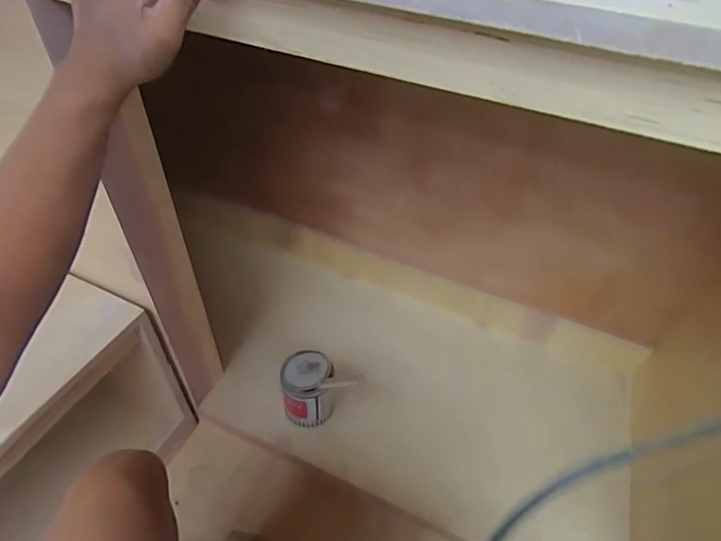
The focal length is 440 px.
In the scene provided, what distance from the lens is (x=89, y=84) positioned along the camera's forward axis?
1.046ft

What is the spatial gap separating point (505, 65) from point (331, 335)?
100.5 cm

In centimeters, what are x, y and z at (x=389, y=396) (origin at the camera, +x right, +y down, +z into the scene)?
(7.5, 31.9, 112.8)

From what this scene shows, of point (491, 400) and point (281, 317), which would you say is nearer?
point (491, 400)

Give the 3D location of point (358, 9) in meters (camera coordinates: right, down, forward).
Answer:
(-0.001, -0.177, 0.301)

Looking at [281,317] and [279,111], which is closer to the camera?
[279,111]

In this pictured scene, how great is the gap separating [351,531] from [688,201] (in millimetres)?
889

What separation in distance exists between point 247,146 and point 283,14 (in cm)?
94.2

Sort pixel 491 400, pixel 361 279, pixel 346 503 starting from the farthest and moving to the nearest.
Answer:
pixel 361 279 > pixel 491 400 > pixel 346 503

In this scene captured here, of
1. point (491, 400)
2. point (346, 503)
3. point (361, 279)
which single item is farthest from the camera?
point (361, 279)

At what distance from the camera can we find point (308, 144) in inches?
44.75

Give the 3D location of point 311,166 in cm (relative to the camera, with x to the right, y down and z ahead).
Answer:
(-13.1, -27.8, 118.5)

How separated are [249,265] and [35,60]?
927 mm

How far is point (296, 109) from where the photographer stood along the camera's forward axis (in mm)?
1061

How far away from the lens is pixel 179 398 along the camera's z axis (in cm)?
90.5

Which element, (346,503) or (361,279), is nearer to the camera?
(346,503)

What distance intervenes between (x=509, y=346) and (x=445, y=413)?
0.239 meters

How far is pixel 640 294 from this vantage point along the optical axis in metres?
0.963

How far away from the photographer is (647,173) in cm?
85.7

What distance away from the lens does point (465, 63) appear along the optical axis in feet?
0.998

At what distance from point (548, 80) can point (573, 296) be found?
0.872 m

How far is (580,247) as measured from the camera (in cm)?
101.3

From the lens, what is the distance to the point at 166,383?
2.851ft
